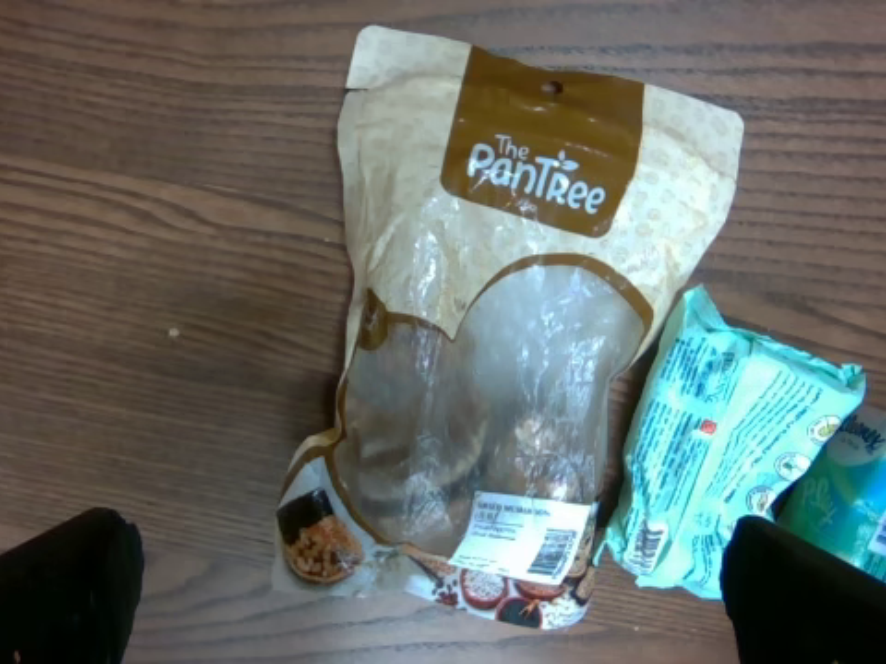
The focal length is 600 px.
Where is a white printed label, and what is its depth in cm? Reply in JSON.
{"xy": [521, 541], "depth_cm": 22.9}
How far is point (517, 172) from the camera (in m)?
0.21
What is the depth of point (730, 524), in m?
0.24
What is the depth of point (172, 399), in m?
0.26
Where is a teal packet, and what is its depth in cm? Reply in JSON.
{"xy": [746, 403], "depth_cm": 22.6}
